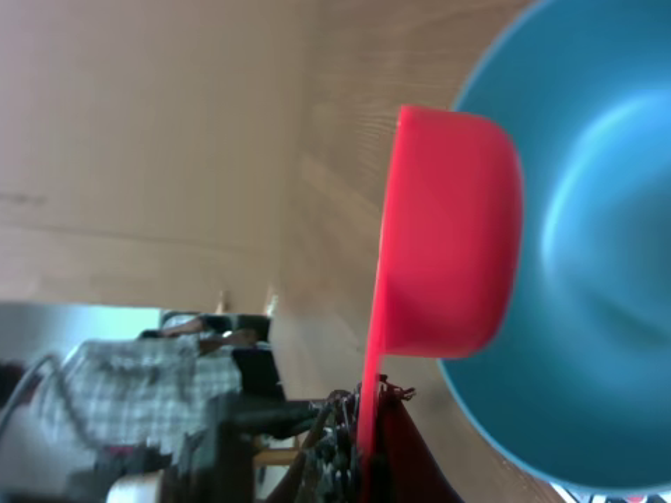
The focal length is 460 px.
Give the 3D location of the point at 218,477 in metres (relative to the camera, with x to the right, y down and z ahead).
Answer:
(-0.069, 0.135, 0.276)

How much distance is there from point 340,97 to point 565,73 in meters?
0.556

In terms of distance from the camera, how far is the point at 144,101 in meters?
0.826

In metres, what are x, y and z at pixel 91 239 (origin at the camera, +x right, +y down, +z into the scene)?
(-0.465, -0.023, 0.910)

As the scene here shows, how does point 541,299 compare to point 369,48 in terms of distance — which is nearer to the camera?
point 541,299

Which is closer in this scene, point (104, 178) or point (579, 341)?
point (579, 341)

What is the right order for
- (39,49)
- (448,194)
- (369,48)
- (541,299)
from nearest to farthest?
(448,194), (541,299), (369,48), (39,49)

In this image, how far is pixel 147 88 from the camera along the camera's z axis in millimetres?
819

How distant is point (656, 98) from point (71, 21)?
2.817 ft

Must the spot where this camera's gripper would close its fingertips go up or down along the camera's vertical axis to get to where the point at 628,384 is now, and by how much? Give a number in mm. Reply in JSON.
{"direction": "down", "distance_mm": 19}

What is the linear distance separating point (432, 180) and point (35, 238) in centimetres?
98.3

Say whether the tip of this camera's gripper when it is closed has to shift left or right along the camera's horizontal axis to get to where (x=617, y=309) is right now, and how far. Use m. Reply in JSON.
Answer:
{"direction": "right", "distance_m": 0.114}

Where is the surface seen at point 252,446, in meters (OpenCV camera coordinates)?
(-0.056, 0.133, 0.314)

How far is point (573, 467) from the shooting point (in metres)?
0.141

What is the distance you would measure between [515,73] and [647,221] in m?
0.083

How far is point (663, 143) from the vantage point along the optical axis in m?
0.169

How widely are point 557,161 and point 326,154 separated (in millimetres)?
557

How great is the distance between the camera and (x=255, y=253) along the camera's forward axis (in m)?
0.982

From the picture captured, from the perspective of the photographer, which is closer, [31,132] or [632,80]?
[632,80]

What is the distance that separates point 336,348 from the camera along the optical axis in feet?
2.005

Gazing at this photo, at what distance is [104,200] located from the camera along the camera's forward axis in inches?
34.85

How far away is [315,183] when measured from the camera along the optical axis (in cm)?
77.6

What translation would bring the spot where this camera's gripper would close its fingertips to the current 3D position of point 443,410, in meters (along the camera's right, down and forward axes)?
(0.081, 0.095, 0.271)

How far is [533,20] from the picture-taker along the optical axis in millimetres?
161

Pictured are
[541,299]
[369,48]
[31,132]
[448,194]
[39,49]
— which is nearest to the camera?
[448,194]

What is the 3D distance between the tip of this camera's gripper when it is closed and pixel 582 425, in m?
0.120

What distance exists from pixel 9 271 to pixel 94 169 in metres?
0.260
